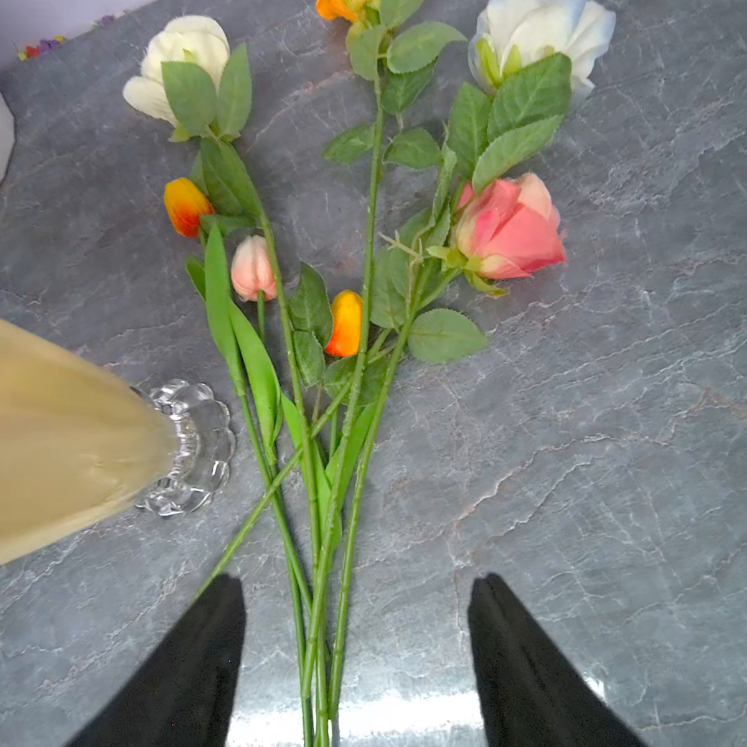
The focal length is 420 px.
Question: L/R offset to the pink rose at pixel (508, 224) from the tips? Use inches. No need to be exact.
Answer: Just about 3 in right.

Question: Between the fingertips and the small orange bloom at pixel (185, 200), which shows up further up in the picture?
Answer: In the picture, the small orange bloom at pixel (185, 200) appears further up.

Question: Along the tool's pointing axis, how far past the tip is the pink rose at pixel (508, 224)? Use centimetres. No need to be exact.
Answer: 18 cm.

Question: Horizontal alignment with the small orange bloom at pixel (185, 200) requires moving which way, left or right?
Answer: Left, as far as I can tell.

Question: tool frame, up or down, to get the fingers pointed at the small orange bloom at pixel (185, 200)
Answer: It's up in the gripper's frame.

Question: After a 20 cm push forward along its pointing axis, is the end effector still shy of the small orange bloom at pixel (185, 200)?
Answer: Yes

